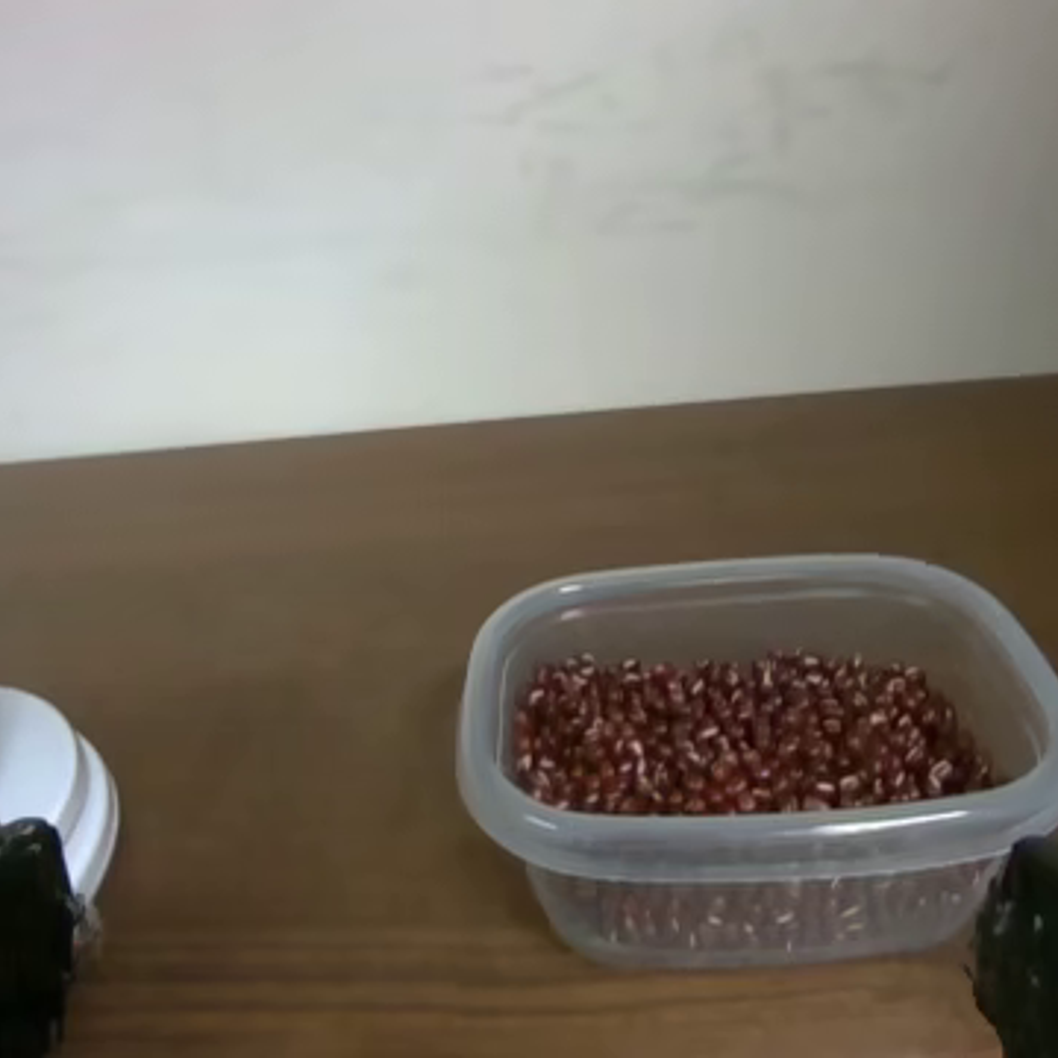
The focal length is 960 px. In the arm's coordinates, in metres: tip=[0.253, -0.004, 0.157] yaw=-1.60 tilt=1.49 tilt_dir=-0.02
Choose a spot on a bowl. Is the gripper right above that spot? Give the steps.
Bowl: at (794, 886)
Where the gripper would land: below the image
Error right in the image ≈ 0.049 m
Error up in the image ≈ 0.096 m
Image right, in the arm's axes = (cos(yaw), sin(yaw)) = (cos(-1.60), sin(-1.60)) = (-0.029, -1.000)
Image up, in the arm's axes = (-sin(yaw), cos(yaw)) = (1.000, -0.029)
Move = error right * image right + error up * image up = 0.049 * (-0.029, -1.000) + 0.096 * (1.000, -0.029) = (0.095, -0.052) m
New position = tip + move = (0.253, -0.004) + (0.095, -0.052) = (0.348, -0.056) m
Distance to move = sqrt(0.095^2 + (-0.052)^2) = 0.108 m
Lined up (within 0.02 m)? 0.108 >= 0.02, so no
